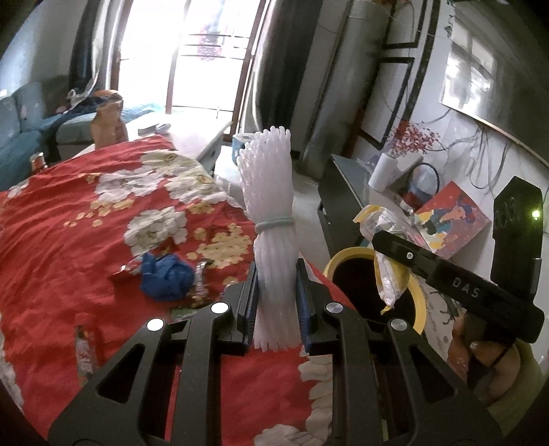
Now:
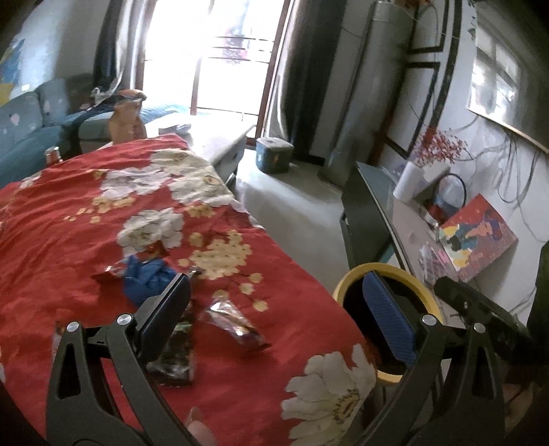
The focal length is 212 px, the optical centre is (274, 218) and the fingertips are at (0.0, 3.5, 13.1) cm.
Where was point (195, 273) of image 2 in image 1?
[205, 264]
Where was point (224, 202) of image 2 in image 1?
[221, 199]
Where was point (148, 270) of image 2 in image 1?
[165, 265]
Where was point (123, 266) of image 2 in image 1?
[137, 264]
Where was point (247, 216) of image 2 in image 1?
[242, 211]
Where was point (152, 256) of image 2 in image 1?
[164, 252]
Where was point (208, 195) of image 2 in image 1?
[204, 193]
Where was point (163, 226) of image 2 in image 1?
[168, 224]
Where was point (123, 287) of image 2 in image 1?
[142, 284]
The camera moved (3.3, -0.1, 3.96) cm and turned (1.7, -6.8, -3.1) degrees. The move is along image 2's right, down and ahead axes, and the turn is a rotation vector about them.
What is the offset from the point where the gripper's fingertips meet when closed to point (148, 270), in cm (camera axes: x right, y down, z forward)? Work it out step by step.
Match in image 1: (165, 265)
Lens distortion: too large to triangulate
Depth: about 20.3 cm
Right of the camera: about -14.2 cm
Down from the camera: about 5.9 cm
Offset = (right, down, depth) - fingertips = (-14.2, 5.9, 20.3) - (0.0, 3.5, 13.1) = (-14.2, 2.4, 7.2) cm
Would the fingertips close on that exact spot? no
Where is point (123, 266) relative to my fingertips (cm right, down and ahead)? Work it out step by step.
Match in image 1: (137, 264)
Lens distortion: too large to triangulate
Depth: about 20.3 cm
Right of the camera: about -18.2 cm
Down from the camera: about 5.8 cm
Offset = (right, down, depth) - fingertips = (-18.2, 5.8, 20.3) - (0.0, 3.5, 13.1) = (-18.2, 2.3, 7.2) cm
Would the fingertips close on that exact spot? no
